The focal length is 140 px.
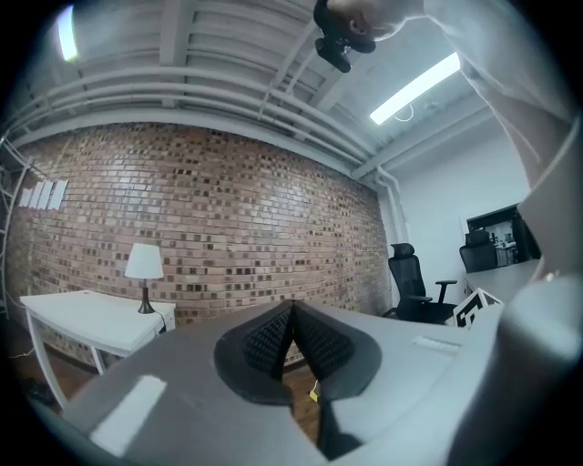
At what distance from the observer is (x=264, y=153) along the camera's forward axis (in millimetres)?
1367

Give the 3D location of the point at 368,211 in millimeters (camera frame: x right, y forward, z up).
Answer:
(1315, 2143, 350)

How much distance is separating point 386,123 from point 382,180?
0.961m

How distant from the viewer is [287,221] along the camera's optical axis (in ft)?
4.300

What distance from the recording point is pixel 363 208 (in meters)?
2.079

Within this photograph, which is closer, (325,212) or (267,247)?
(267,247)

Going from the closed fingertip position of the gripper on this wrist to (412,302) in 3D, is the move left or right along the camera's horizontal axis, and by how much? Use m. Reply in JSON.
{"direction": "right", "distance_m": 1.134}

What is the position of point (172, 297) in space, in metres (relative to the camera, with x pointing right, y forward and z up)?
(-0.816, 0.721, -0.450)

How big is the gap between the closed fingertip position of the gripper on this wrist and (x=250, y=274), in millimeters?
1021

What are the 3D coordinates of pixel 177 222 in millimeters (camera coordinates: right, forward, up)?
(-841, 846, 71)

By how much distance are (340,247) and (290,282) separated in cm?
77.7

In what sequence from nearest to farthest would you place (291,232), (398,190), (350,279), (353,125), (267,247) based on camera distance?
(267,247) < (291,232) < (350,279) < (353,125) < (398,190)

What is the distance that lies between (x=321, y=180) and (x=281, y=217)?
824 millimetres

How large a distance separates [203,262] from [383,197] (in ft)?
10.037

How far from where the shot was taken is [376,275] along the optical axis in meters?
1.886

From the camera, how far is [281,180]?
1.386 meters

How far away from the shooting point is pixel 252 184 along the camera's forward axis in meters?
1.219

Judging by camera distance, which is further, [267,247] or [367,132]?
[367,132]

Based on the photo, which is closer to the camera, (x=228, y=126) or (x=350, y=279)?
(x=228, y=126)

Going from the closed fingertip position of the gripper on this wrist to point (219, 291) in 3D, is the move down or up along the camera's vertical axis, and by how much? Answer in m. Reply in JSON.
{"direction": "down", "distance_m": 0.384}

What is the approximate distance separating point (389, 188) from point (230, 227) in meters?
2.536

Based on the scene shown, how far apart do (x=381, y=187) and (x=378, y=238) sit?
3.795 feet

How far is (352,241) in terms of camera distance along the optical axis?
1740mm

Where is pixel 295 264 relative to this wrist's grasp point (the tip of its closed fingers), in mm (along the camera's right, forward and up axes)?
(34, 1140, -246)

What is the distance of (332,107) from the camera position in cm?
143.7

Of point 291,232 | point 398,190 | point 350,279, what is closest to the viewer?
point 291,232

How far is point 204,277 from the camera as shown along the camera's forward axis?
86.7 cm
